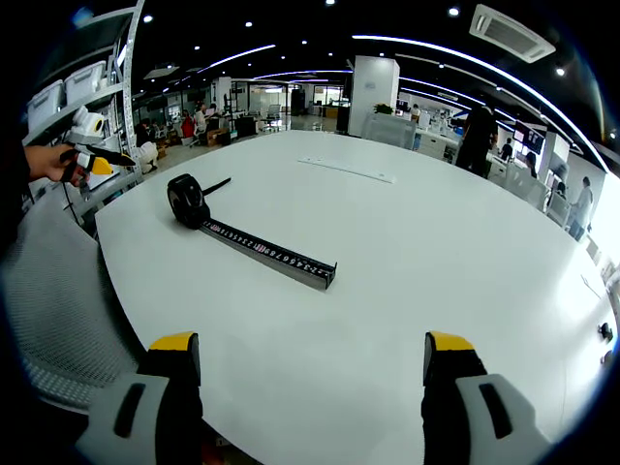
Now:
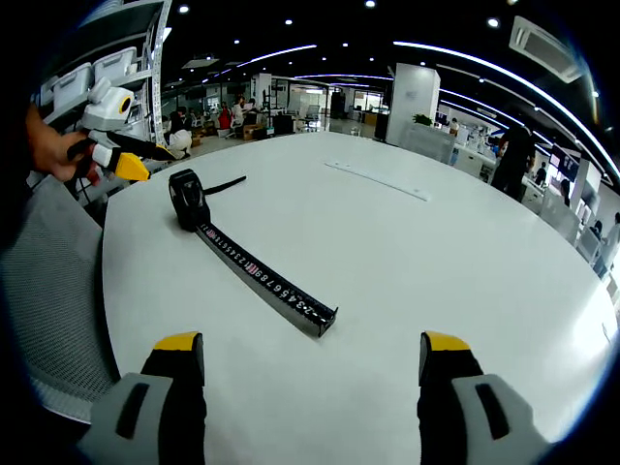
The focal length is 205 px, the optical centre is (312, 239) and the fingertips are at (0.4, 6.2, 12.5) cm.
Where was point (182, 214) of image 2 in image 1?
[183, 215]
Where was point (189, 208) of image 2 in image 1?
[191, 208]
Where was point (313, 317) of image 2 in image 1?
[319, 274]
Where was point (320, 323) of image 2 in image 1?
[325, 277]
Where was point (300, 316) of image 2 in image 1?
[309, 275]
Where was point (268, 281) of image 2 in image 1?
[277, 255]
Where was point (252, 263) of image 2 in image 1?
[259, 243]
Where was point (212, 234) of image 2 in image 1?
[216, 228]
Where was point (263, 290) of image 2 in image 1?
[275, 262]
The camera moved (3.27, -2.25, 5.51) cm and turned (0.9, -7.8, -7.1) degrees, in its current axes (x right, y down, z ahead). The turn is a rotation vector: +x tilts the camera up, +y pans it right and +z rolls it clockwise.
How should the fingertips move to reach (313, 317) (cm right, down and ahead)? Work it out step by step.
In image 1: (319, 274)
Lens distortion: too large to triangulate
Depth by eye ≈ 16.8 cm
Right of the camera ≈ 0.0 cm
Down from the camera ≈ 6.7 cm
Offset = (right, down, depth) − fingertips = (0.0, 6.7, 16.8) − (0.4, 6.2, 12.5) = (-0.4, 0.5, 4.3) cm
If I closed now, would that point be between the fingertips? no
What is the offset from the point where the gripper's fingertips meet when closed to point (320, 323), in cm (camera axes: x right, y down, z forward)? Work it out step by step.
In image 1: (325, 277)
Lens distortion: too large to triangulate
Depth by eye ≈ 16.4 cm
Right of the camera ≈ 0.6 cm
Down from the camera ≈ 7.0 cm
Offset = (right, down, depth) − fingertips = (0.6, 7.0, 16.4) − (0.4, 6.2, 12.5) = (0.2, 0.8, 3.9) cm
If I closed now, would that point be between the fingertips? no
